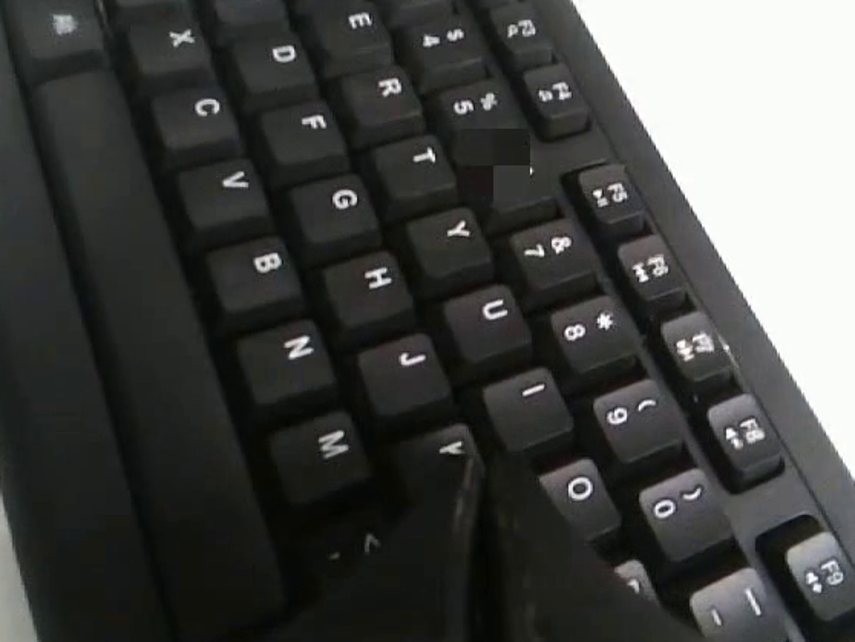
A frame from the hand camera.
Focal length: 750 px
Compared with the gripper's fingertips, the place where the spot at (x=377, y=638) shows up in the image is lower.
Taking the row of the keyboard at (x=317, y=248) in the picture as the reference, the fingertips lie below it.
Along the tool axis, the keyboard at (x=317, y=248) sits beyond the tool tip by 4.4 centimeters.
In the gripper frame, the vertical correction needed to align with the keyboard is 3.8 centimeters up.
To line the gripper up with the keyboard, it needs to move 3.1 centimeters to the left.
